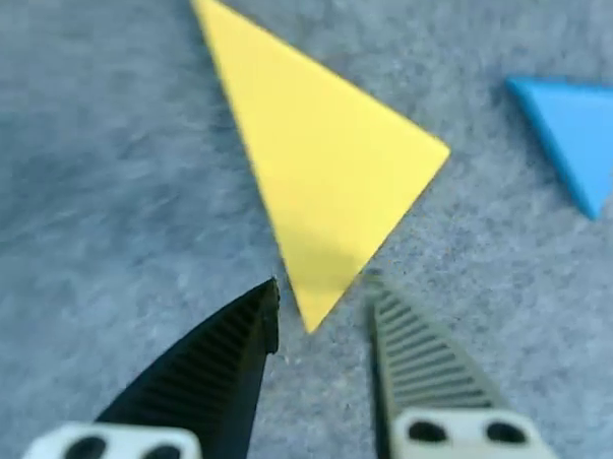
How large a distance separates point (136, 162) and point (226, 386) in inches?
2.43

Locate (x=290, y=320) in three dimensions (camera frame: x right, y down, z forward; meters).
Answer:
(-0.005, 0.029, 0.147)

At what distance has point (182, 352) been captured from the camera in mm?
98

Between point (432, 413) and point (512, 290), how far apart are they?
8.2cm

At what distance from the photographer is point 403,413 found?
0.078 meters

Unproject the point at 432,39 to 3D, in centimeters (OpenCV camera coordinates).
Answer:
(2.9, -4.4, 10.7)

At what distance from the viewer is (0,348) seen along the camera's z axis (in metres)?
0.146

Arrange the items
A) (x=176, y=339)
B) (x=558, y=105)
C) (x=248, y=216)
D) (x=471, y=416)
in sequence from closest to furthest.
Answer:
(x=471, y=416)
(x=558, y=105)
(x=248, y=216)
(x=176, y=339)

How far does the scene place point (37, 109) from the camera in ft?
0.359

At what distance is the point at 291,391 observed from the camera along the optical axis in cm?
16.3

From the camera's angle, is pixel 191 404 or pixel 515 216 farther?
pixel 515 216

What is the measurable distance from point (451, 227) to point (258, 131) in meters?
0.063

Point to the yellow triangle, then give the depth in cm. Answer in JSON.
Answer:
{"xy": [319, 170], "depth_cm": 11.6}

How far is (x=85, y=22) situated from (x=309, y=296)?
0.090 meters

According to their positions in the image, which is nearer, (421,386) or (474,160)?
(421,386)

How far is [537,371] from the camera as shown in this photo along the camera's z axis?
0.164 metres

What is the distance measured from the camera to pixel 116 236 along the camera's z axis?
12.8 cm

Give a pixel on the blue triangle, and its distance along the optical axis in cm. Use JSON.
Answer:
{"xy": [581, 134], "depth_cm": 11.2}

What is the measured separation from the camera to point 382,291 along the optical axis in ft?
0.390
